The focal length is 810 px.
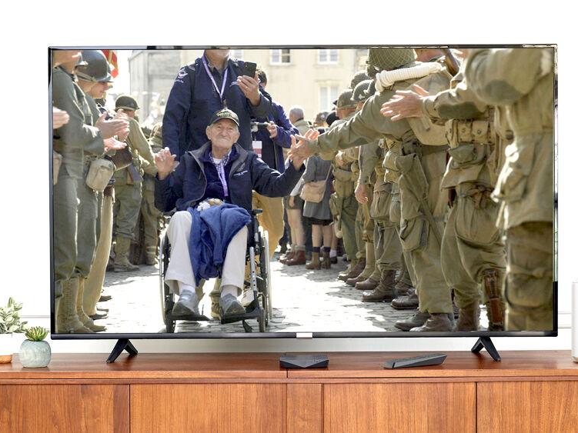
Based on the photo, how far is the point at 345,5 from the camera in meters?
3.71

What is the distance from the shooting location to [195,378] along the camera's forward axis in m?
3.15

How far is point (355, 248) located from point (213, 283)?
1.98ft

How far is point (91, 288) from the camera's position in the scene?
338cm

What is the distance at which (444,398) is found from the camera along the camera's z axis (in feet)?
10.3

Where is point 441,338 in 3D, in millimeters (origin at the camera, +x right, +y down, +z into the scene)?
(692, 552, 3685)

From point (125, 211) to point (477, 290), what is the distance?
4.88 feet

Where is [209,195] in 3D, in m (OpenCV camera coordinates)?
(-0.33, -0.09, 3.39)

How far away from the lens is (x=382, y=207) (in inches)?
132

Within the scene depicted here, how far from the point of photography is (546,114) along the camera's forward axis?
10.9 ft

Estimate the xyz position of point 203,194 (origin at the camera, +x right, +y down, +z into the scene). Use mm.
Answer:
(-355, -93, 3382)

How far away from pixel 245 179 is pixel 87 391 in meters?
1.05

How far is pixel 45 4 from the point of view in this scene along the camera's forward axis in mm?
3723

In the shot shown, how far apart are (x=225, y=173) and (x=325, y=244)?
508mm

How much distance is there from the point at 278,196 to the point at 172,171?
1.49 ft

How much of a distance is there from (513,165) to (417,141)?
0.40 m

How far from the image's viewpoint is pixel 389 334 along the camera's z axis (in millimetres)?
3368

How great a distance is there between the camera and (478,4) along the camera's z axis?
12.2 ft
